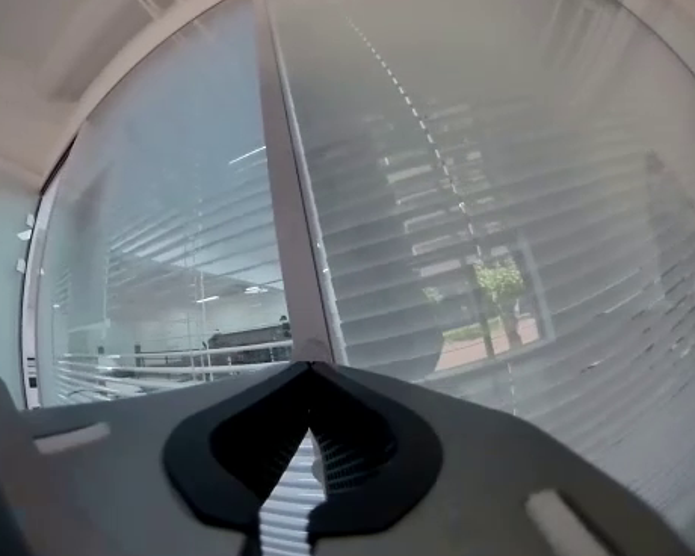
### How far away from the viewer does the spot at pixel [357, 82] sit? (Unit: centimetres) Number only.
20.0

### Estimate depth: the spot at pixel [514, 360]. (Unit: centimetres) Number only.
14.5

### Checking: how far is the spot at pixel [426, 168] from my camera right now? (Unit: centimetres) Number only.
17.5

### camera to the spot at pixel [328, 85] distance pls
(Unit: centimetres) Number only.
20.6

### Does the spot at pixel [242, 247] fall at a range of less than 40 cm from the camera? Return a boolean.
True

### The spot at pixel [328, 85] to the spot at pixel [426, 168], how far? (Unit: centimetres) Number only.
15.4

